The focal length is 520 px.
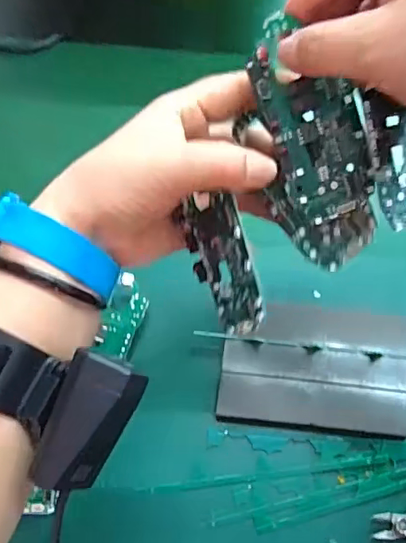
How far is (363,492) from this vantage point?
35.1 centimetres

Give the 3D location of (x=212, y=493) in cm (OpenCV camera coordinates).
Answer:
(0.6, 16.3, 35.7)

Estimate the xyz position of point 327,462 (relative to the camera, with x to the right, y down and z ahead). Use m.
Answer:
(0.094, 0.143, 0.364)

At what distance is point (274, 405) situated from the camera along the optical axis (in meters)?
0.382

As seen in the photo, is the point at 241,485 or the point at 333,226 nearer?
the point at 333,226

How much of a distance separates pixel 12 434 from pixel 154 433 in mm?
154

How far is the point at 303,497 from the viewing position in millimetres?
352

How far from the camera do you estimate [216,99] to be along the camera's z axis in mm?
300

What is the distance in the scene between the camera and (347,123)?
28.5 centimetres

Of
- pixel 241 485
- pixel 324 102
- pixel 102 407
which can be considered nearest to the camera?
pixel 102 407

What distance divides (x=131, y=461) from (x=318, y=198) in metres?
0.228

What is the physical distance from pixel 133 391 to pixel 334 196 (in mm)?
149

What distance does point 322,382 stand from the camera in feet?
1.281

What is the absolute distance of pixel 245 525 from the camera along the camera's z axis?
13.46 inches

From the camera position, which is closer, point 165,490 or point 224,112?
point 224,112

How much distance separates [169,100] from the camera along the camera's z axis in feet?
0.979

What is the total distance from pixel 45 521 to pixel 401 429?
0.893 ft

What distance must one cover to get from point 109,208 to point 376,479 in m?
0.266

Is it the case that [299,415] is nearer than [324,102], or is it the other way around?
[324,102]

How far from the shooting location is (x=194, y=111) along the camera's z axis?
0.979ft

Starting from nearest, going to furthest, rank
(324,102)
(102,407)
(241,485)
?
(102,407) < (324,102) < (241,485)

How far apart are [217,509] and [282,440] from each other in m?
0.071

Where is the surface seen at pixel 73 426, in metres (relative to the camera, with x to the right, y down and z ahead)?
(-0.061, 0.074, 0.242)
